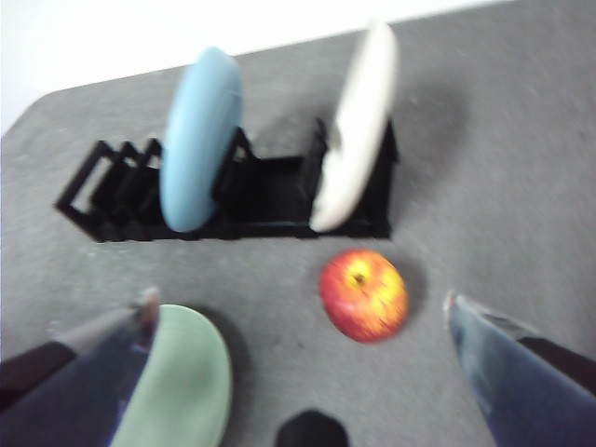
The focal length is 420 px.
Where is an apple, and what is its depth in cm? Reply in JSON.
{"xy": [363, 292], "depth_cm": 32.5}
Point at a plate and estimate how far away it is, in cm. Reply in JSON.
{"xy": [182, 383], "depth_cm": 40.0}
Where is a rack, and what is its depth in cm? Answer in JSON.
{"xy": [261, 201], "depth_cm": 50.9}
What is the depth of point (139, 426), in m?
0.387
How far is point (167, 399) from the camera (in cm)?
39.4
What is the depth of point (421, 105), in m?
0.527
